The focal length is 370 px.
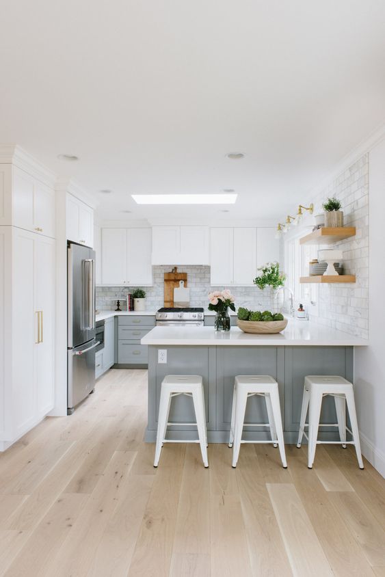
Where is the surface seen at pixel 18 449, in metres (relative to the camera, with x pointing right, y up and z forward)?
(-1.44, -1.33, 3.10)

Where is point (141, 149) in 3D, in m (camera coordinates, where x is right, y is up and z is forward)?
(-0.41, 1.14, 3.06)

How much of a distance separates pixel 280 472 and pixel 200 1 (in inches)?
111

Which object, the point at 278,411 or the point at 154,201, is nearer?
the point at 278,411

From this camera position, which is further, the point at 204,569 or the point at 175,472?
the point at 175,472

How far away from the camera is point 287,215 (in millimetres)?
5676

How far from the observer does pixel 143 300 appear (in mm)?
6535

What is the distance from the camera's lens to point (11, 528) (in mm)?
2064

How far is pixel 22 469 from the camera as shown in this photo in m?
2.75

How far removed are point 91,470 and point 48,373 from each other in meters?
1.33

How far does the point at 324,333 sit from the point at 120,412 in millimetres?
2266

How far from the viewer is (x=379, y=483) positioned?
253cm

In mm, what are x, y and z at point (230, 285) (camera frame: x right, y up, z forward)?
(633, 52, 6312)

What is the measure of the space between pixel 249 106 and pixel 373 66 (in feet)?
2.33

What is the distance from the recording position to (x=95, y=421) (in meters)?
3.76

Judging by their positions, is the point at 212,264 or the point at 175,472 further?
the point at 212,264

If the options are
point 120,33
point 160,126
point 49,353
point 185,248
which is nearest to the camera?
point 120,33

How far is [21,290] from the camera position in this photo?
321cm

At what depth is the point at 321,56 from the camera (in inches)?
71.6

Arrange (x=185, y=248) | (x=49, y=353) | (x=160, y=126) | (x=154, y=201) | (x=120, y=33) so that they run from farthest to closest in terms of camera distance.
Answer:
1. (x=185, y=248)
2. (x=154, y=201)
3. (x=49, y=353)
4. (x=160, y=126)
5. (x=120, y=33)

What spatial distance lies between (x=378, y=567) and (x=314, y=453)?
989mm

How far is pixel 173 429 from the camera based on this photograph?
322cm

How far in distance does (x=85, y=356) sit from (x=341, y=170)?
333 cm
